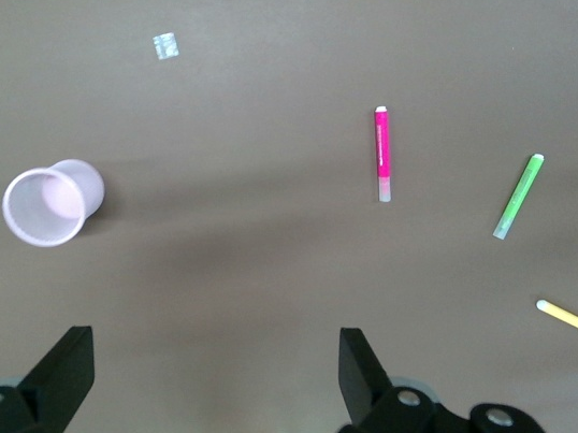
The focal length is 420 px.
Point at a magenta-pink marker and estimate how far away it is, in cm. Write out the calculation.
Location: (380, 113)
Opposite edges: (381, 106), (385, 201)
Span in pixels = sqrt((385 - 381)**2 + (201 - 106)**2) = 95 px
True span ~ 13.3 cm
Depth = focal length * true span / span in pixels = 420 * 13.3 / 95 = 58.8 cm
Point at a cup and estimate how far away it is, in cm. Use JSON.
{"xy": [48, 202], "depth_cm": 55.4}
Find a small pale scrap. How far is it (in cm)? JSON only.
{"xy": [165, 43], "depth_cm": 52.7}
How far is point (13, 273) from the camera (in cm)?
58.0
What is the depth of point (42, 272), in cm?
58.2
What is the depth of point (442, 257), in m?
0.61
